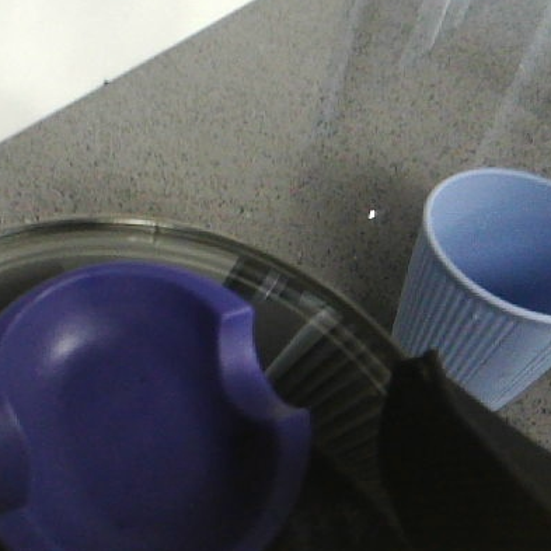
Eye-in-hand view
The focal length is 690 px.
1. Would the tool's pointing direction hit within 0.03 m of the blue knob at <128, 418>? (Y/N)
Y.
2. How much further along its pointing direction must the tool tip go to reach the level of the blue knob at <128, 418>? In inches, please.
It's 0.4 in.
